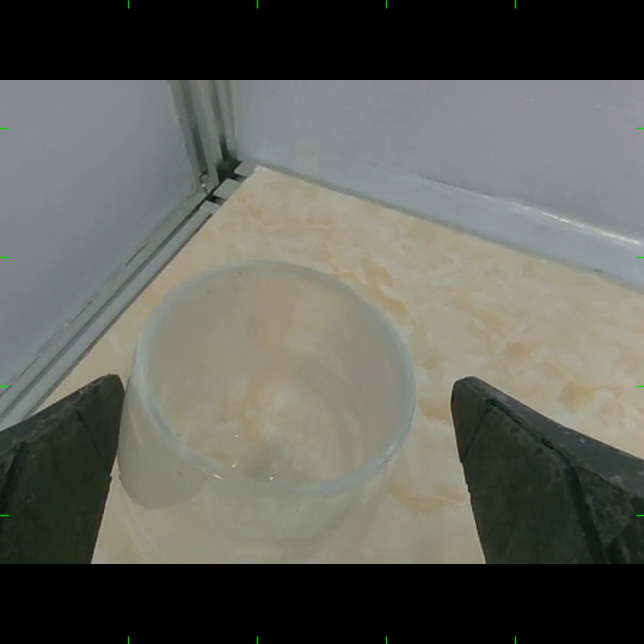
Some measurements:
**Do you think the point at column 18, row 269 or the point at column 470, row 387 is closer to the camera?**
the point at column 470, row 387

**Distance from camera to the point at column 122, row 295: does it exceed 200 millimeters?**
yep

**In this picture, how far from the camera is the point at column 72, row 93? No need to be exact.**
334 millimeters

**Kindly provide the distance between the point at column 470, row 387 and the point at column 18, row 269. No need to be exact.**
312 millimeters

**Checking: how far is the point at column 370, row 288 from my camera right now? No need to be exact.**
361 millimeters

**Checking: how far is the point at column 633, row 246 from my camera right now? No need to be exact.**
370 millimeters

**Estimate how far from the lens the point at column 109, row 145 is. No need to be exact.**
378 millimeters

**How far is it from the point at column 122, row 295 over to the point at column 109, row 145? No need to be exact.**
104 millimeters

